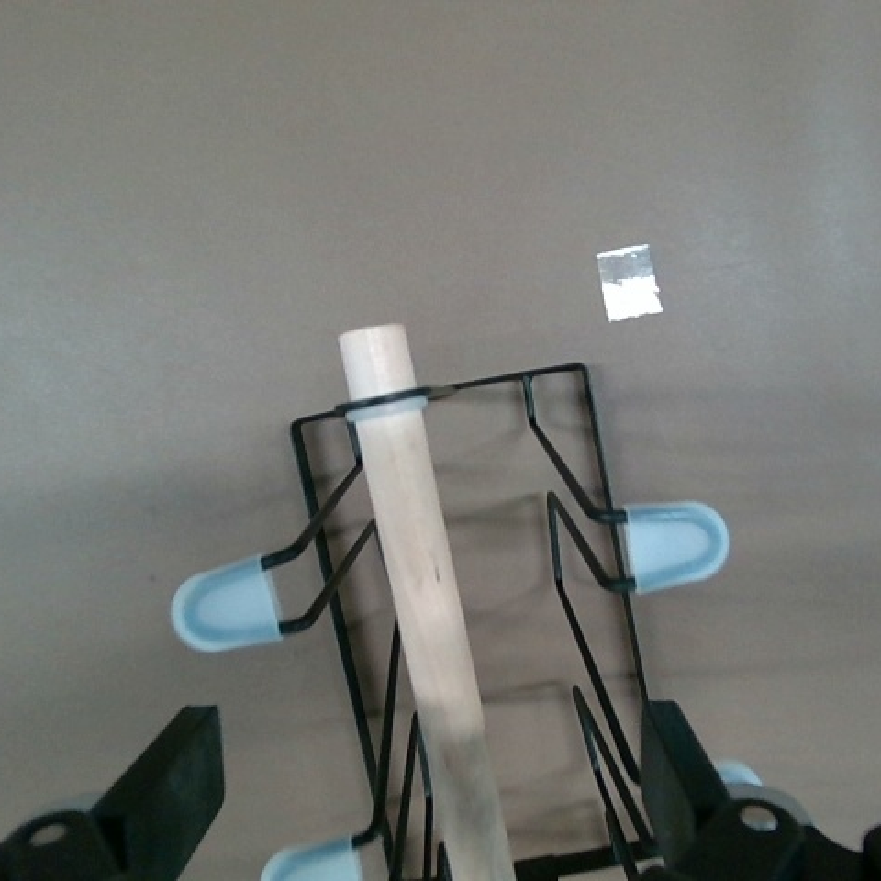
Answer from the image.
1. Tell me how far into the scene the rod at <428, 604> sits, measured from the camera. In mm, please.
144 millimetres
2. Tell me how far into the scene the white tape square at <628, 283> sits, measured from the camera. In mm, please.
308 millimetres
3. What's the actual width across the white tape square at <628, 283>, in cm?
2.4 centimetres
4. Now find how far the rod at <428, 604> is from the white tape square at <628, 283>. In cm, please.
20.8 centimetres
